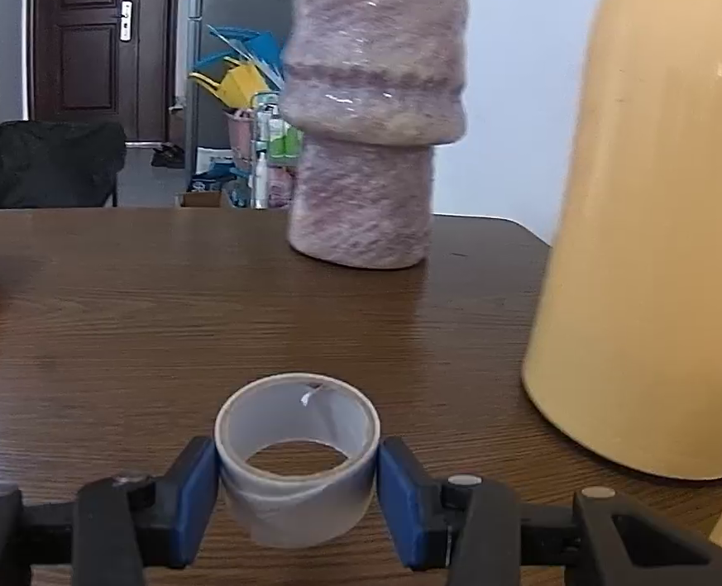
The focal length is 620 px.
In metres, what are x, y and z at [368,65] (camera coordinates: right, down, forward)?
(0.007, -0.144, 0.372)

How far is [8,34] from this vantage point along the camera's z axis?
3583 millimetres

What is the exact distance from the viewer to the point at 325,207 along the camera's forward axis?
1.429 feet

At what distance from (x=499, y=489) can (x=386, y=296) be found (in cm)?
30.9

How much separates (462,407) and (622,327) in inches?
3.43

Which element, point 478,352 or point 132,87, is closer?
point 478,352

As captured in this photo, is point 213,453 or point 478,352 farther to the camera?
point 478,352

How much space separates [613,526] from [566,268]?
0.693ft

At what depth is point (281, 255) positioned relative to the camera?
0.456m

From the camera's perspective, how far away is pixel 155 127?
437.2 cm

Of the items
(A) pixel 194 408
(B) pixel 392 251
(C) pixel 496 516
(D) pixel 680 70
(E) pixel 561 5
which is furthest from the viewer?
(E) pixel 561 5

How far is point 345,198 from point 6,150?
1.547 meters

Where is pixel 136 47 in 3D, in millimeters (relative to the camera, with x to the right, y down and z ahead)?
(-1632, -1848, 4114)

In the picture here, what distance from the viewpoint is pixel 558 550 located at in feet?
0.299

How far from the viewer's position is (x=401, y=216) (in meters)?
0.434

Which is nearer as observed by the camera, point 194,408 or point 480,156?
point 194,408

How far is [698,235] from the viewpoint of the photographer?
0.215m

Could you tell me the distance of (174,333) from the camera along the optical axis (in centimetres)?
32.9

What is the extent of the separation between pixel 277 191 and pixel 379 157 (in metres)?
1.638

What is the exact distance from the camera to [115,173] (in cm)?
148.7

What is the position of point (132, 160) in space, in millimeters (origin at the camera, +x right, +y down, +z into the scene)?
(-1596, -945, 4071)

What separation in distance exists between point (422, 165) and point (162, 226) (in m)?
0.218

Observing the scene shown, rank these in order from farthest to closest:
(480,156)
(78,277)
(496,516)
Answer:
(480,156) → (78,277) → (496,516)
